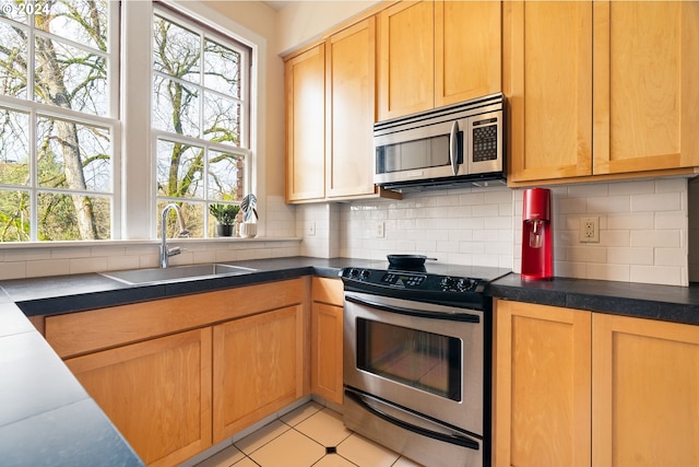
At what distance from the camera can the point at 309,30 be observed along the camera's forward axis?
252 centimetres

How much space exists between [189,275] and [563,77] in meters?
2.30

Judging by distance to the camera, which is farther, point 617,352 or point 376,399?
point 376,399

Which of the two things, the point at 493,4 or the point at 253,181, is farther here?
the point at 253,181

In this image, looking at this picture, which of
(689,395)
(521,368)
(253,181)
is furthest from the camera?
(253,181)

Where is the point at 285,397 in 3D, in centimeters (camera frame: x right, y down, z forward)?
(-38, 97, 202)

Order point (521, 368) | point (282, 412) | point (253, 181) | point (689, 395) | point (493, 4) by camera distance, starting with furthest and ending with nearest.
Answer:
point (253, 181), point (282, 412), point (493, 4), point (521, 368), point (689, 395)

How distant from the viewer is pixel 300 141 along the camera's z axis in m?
2.66

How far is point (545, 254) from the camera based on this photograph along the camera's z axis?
1673 mm

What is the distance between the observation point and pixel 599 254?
5.47 ft

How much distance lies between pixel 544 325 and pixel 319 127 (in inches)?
75.2

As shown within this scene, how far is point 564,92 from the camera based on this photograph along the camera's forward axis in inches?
62.1

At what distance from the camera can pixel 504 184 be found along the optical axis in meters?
1.94

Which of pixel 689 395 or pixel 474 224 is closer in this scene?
pixel 689 395

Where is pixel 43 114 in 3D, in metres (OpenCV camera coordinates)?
(-1.57, -0.61, 1.74)

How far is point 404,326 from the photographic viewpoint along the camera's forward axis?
5.57 feet

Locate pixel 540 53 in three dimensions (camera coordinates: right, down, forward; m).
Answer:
(0.91, -0.86, 1.63)

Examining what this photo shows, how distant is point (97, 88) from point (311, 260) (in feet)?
5.43

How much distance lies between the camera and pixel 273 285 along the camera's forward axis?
1.95m

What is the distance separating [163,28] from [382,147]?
1.64 metres

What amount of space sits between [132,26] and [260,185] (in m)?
1.22

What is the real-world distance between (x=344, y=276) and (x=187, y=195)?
1.25m

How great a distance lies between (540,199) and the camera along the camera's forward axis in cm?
165
